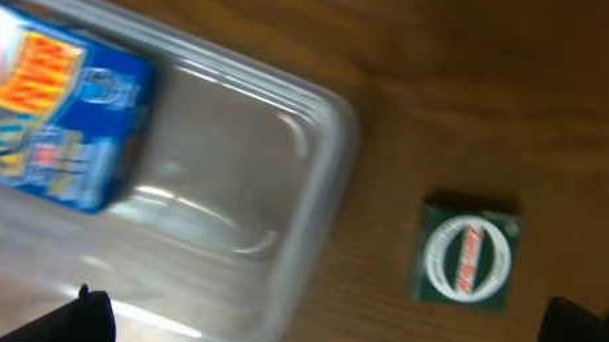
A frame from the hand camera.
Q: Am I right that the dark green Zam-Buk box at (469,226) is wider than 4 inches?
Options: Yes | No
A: No
